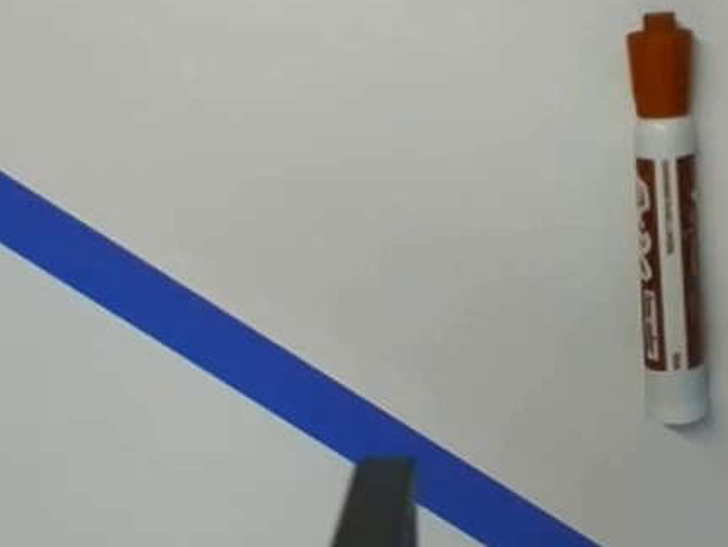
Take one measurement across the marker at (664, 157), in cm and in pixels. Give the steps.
Actual size ≈ 12.3 cm
Endpoints: (658, 12), (676, 425)
Size in pixels = √((676 − 658)² + (425 − 12)²) = 413 px
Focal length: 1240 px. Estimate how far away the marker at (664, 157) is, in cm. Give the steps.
Depth = focal length × actual size ÷ size in pixels = 1240 × 12.3 ÷ 413 = 36.9 cm
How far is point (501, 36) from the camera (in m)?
0.361
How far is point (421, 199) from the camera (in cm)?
38.4
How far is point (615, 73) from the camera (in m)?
0.358
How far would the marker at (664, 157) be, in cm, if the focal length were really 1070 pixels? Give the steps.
Depth = focal length × actual size ÷ size in pixels = 1070 × 12.3 ÷ 413 = 31.9 cm
